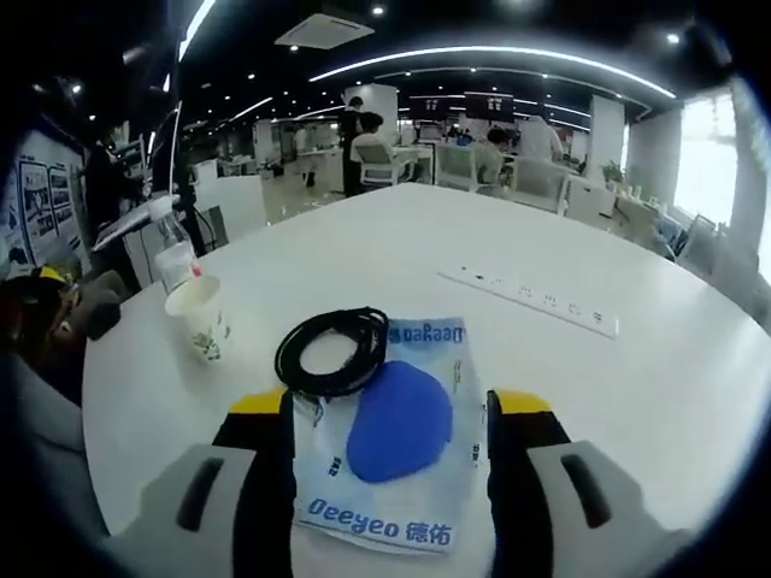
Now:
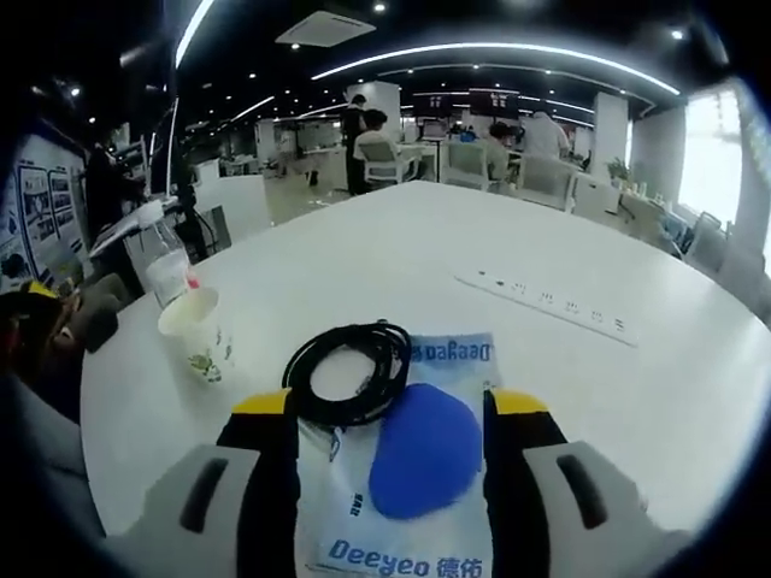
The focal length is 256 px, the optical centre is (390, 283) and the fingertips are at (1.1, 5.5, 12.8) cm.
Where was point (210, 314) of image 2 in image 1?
[212, 298]
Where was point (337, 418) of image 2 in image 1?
[322, 389]
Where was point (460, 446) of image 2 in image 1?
[431, 418]
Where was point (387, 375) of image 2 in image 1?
[367, 353]
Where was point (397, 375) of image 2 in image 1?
[374, 351]
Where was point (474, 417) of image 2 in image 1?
[445, 393]
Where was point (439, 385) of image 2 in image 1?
[414, 363]
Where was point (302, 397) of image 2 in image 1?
[292, 374]
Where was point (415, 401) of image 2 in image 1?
[391, 376]
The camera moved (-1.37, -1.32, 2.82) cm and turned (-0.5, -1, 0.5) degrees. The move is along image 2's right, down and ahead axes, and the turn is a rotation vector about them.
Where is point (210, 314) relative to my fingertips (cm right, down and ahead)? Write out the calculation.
In image 1: (212, 298)
Lens distortion: too large to triangulate
Estimated depth ≈ 17.0 cm
Right of the camera ≈ -14.7 cm
Down from the camera ≈ 2.5 cm
From the fingertips = (right, down, depth) − fingertips = (-14.7, 2.5, 17.0) − (1.1, 5.5, 12.8) = (-15.8, -3.0, 4.2) cm
Is that point where the fingertips would close? no
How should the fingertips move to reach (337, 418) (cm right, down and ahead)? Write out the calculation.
In image 1: (322, 389)
Lens distortion: too large to triangulate
Estimated depth ≈ 17.0 cm
Right of the camera ≈ -3.9 cm
Down from the camera ≈ 10.1 cm
From the fingertips = (right, down, depth) − fingertips = (-3.9, 10.1, 17.0) − (1.1, 5.5, 12.8) = (-5.0, 4.6, 4.2) cm
Is that point where the fingertips would close? no
